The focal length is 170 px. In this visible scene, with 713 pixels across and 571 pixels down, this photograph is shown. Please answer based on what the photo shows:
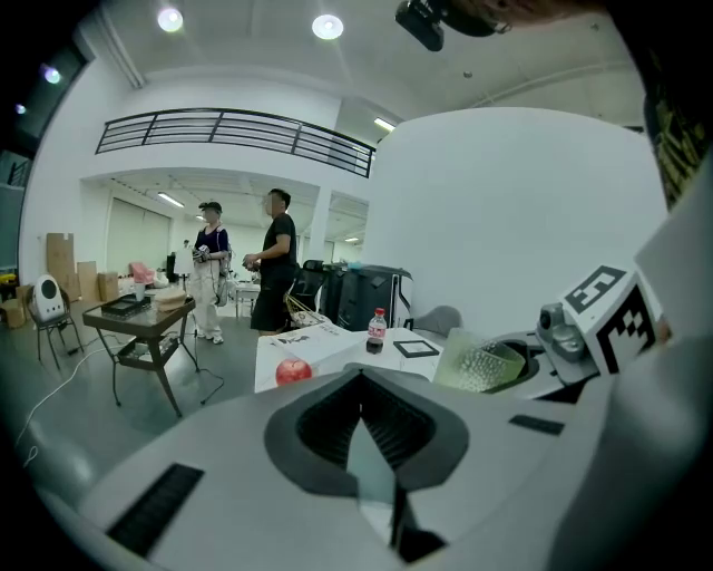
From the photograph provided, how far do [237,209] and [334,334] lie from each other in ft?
18.152

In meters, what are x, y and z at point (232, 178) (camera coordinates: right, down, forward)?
(-2.256, -1.948, 2.307)

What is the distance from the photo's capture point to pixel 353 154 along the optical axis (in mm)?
2880

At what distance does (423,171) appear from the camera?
1.790 metres

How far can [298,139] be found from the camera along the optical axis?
7.832 ft

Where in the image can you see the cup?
(482, 366)

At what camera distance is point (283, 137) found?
7.554 ft

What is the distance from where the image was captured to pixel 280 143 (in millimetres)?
2282

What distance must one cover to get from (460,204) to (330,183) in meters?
2.175

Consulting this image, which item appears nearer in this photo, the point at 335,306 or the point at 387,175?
the point at 335,306

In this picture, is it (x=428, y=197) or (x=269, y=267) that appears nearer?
(x=269, y=267)

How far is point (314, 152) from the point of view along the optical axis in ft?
8.351

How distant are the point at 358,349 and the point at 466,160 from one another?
1.991m

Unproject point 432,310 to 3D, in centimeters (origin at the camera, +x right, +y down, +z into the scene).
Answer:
(71.6, 22.5, 152.2)

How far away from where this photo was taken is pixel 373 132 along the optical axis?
3.728 meters

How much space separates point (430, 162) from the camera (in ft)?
5.547

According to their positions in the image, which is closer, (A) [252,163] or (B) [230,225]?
(A) [252,163]

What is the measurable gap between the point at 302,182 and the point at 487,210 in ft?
8.646
